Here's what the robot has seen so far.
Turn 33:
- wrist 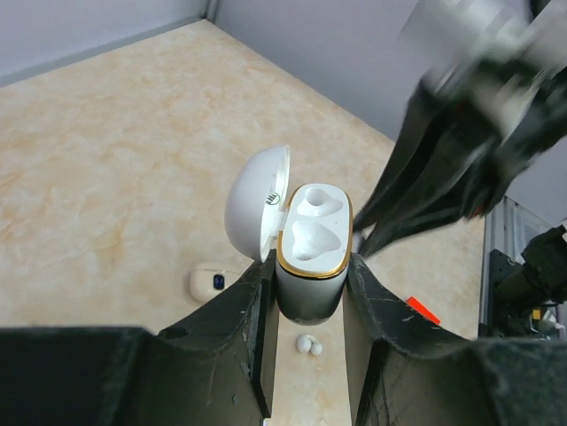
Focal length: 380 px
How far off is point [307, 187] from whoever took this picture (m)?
Point [307, 187] sits about 0.134 meters away.
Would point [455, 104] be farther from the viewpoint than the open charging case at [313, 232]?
Yes
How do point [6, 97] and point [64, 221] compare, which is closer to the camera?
Looks like point [64, 221].
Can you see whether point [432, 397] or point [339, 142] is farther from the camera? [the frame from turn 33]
Point [339, 142] is more distant.
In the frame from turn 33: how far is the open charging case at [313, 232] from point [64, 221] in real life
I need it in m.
That's roughly 0.378 meters.
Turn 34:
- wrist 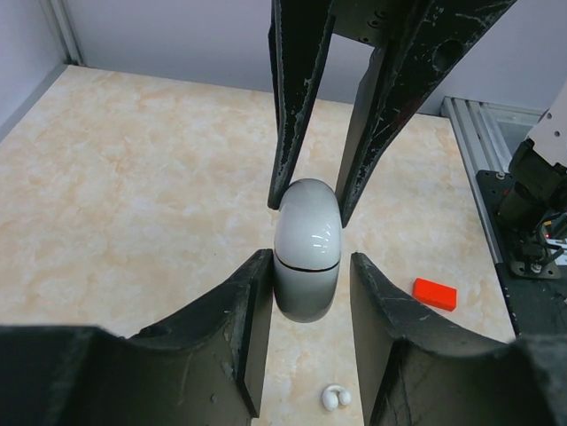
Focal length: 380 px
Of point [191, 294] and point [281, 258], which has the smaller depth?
Point [281, 258] is the nearer one.
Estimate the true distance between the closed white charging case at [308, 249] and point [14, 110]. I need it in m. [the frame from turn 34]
Roughly 0.690 meters in a straight line.
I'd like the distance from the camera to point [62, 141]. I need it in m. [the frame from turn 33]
0.480 meters from the camera.
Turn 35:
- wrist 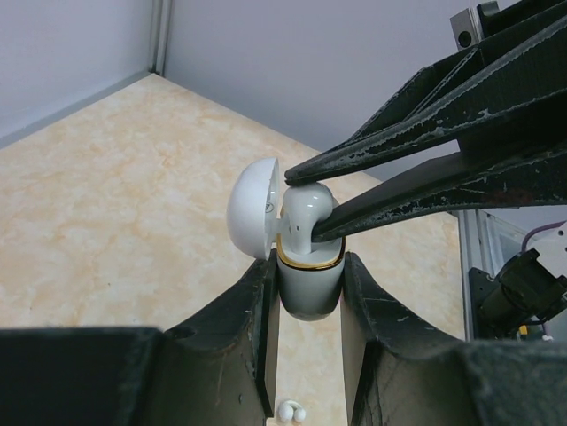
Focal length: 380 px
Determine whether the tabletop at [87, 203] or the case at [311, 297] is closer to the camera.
The case is closer to the camera.
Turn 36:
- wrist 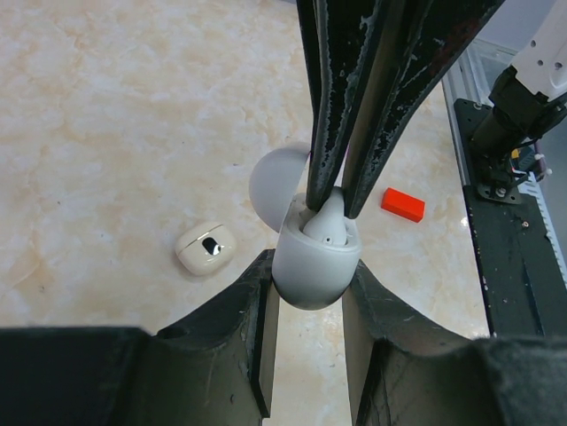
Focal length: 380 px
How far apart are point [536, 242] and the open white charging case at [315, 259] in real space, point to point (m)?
I'd say 0.496 meters.
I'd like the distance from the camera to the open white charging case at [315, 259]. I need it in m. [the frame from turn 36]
It's roughly 0.101 meters from the lens.
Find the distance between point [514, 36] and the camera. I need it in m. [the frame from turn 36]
The camera is 0.722 meters from point [514, 36].
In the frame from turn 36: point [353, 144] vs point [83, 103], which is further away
Point [83, 103], I'd say.
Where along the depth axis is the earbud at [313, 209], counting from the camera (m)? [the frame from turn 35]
The camera is 0.119 meters from the earbud at [313, 209].
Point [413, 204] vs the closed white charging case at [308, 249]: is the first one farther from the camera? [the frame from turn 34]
Yes
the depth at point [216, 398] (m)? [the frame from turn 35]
I'd say 0.056 meters.
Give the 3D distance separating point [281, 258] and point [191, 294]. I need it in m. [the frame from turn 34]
approx 0.341 meters
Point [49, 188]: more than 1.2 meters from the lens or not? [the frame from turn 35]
No
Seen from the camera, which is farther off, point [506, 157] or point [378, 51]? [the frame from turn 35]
Point [378, 51] is farther.
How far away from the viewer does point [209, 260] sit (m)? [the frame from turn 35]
I'd estimate 0.512 meters.
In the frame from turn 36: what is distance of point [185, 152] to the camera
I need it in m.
Somewhere near 0.444 meters.
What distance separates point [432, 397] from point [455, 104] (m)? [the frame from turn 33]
roughly 0.197 meters
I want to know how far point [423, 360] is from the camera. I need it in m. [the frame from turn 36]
Its depth is about 0.043 meters.
